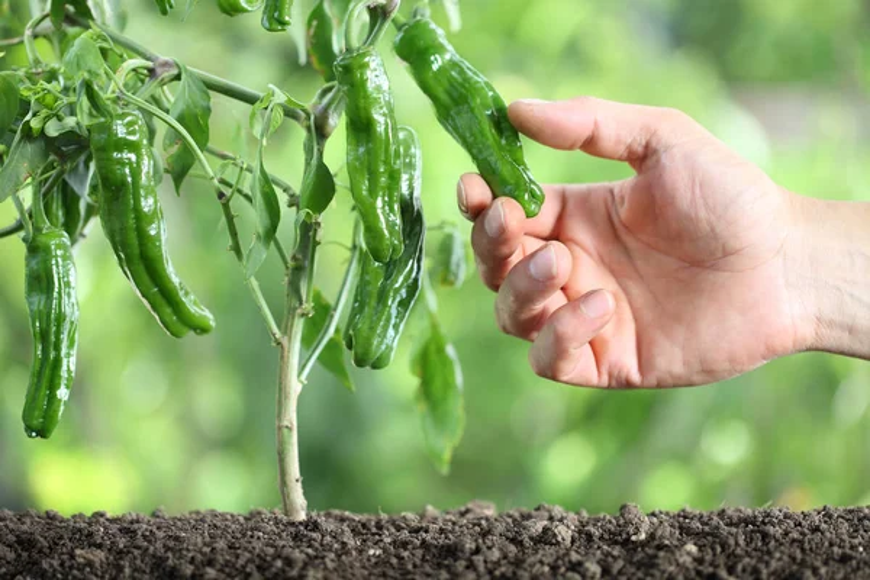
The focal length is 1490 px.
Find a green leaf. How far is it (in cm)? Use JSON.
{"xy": [440, 396], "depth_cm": 65.2}
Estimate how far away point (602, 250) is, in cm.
69.5
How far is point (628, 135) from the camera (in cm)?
62.6
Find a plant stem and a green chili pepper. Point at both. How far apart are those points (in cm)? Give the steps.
Plant stem: pixel (290, 369), depth ≈ 58.1 cm
Green chili pepper: pixel (392, 277), depth ≈ 57.0 cm
Difference across the image ≈ 5.3 cm
Depth difference = 58.1 − 57.0 = 1.1 cm
Total distance = √(difference across the image² + depth difference²) = √(5.3² + 1.1²) = 5.4 cm
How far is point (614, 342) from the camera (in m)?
0.679
